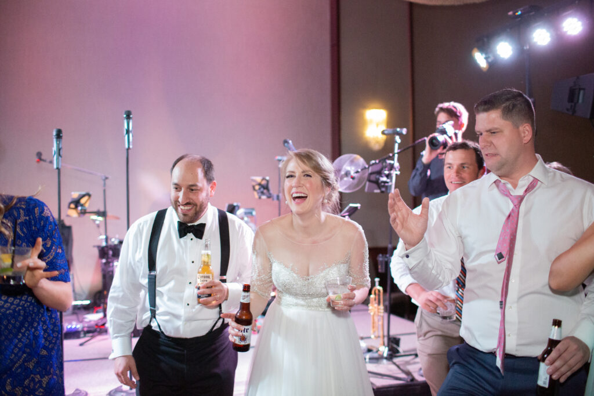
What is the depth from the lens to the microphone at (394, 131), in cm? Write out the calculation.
Edge pixels: (381, 131), (407, 131)
Real size across the view ≈ 25.1 cm
Size in the image = 407 - 381 = 26 px
Focal length ≈ 460 px
Depth = focal length * real size / size in the image = 460 * 25.1 / 26 = 444.1 cm
